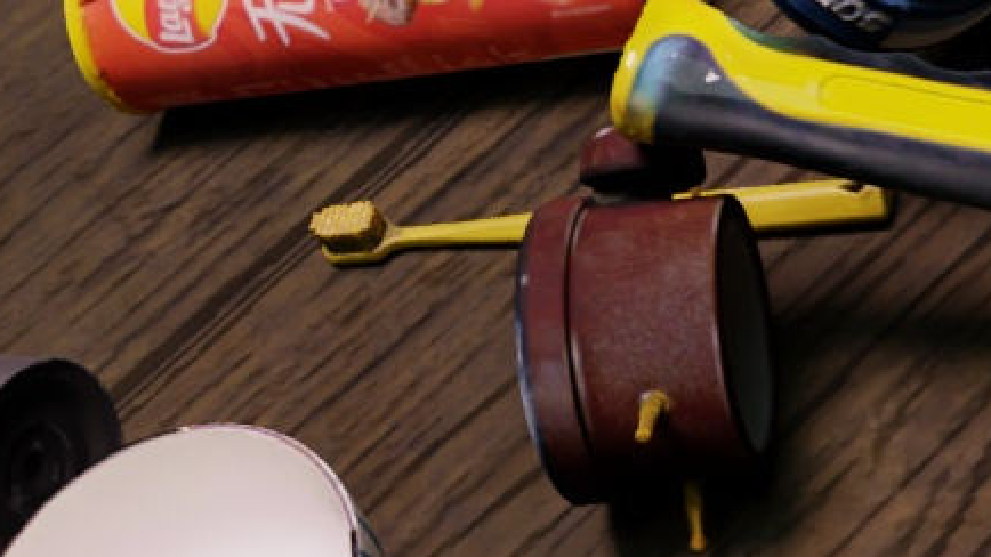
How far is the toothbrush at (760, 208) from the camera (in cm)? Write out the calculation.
Edge pixels: (311, 237), (893, 197)
True size across the line of sight ≈ 17.8 cm
Size in the image = √((893 - 311)² + (237 - 197)²) = 583 px
Focal length ≈ 2100 px
Depth = focal length · true size / size in the image = 2100 · 17.8 / 583 = 64.1 cm
